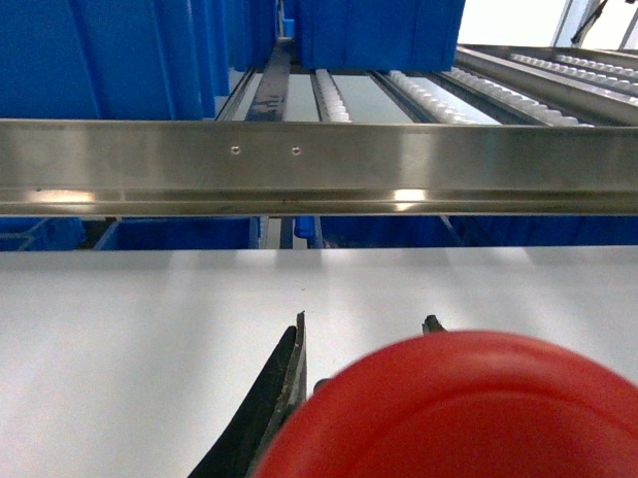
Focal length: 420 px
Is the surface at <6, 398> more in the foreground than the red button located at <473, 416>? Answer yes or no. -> No
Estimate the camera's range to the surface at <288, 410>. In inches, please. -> Around 2.9 in
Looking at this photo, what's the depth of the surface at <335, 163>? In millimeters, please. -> Around 397 mm
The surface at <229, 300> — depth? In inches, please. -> Around 17.5 in
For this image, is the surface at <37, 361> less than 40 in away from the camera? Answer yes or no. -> Yes
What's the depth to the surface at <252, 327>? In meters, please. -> Around 0.434 m
